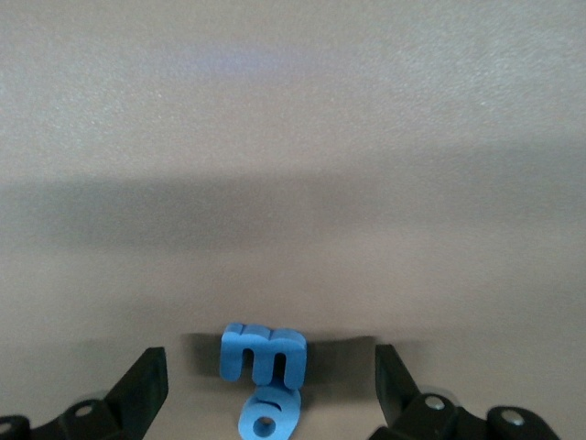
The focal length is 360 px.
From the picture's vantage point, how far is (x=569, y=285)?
0.467 feet

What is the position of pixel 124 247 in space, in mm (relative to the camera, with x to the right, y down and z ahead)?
(-72, 11, 150)

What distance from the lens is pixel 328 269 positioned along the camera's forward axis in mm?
147

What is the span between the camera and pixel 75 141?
142 mm

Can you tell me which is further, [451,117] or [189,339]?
[189,339]

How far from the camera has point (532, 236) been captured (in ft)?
0.456

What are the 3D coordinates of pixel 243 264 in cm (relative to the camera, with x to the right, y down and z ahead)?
(-2.2, 1.8, 14.9)

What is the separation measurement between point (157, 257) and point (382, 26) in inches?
4.97

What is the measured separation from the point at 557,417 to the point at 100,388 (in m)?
0.209

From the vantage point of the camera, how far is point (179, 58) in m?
0.132

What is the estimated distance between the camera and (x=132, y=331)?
0.159 meters

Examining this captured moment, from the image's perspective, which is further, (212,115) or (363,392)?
(363,392)

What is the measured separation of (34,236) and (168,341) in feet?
0.240

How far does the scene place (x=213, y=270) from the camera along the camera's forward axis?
15.0cm

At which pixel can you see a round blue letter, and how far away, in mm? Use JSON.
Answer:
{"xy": [271, 414], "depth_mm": 153}

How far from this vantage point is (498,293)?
0.145 meters

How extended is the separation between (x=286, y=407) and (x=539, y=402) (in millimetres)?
112

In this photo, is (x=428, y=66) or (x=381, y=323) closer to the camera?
(x=428, y=66)
